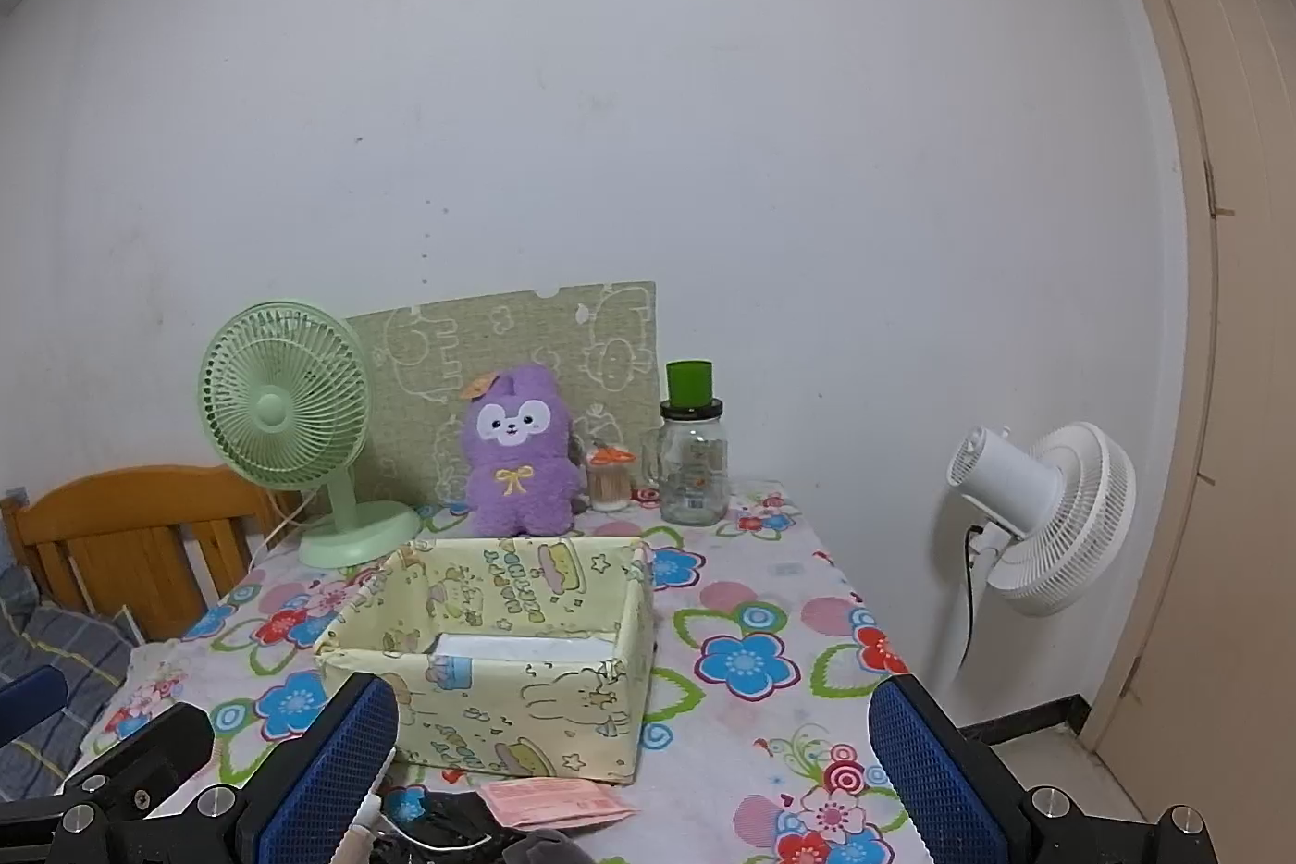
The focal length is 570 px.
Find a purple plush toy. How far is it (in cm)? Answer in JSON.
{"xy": [515, 431], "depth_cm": 66.2}
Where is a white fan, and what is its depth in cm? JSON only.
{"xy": [1060, 502], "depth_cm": 60.1}
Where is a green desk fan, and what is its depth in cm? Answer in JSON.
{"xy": [284, 376], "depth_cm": 49.9}
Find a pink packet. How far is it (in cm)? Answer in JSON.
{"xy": [536, 803], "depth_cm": 26.9}
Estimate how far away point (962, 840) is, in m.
0.067
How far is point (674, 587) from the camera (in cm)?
54.0
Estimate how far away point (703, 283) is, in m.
0.698
